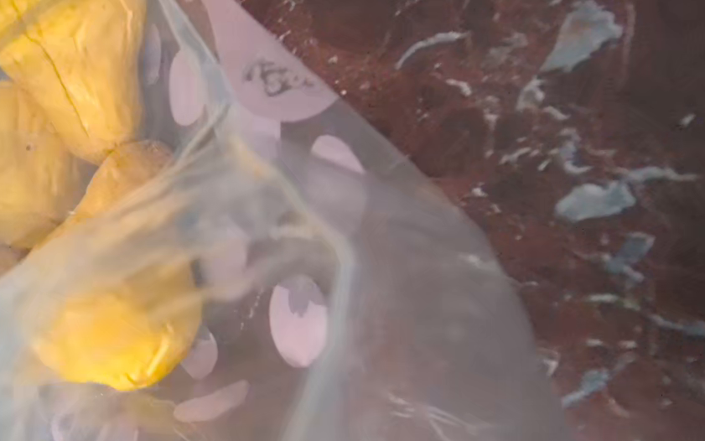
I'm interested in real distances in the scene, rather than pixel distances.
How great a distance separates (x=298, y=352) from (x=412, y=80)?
0.262 feet

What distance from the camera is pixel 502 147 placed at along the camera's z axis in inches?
5.97

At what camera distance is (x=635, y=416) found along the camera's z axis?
137 millimetres

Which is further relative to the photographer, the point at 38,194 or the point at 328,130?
the point at 38,194

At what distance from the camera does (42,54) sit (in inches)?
8.12

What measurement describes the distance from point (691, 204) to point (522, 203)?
28 mm

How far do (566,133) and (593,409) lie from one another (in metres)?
0.055

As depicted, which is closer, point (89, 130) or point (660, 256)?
point (660, 256)

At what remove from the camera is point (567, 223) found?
0.144 metres

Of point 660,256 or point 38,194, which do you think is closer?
point 660,256

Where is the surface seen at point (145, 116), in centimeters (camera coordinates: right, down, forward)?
(-8.1, -3.9, 21.5)

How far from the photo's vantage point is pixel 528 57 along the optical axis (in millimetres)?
149

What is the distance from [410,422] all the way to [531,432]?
0.095 feet

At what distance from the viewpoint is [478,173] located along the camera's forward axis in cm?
15.4

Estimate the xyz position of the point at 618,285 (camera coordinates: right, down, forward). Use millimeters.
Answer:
(50, 13, 139)

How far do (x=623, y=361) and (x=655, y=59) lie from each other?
56 mm

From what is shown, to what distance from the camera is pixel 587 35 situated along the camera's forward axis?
0.143 meters

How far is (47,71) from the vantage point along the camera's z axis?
20.8 cm

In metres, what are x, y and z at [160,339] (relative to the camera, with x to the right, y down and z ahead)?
(-0.065, 0.038, 0.185)

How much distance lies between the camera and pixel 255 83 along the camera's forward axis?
19.2cm

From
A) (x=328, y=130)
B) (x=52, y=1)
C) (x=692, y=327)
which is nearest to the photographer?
(x=692, y=327)

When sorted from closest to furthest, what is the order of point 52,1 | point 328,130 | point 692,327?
point 692,327
point 328,130
point 52,1

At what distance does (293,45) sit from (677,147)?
9.9 centimetres
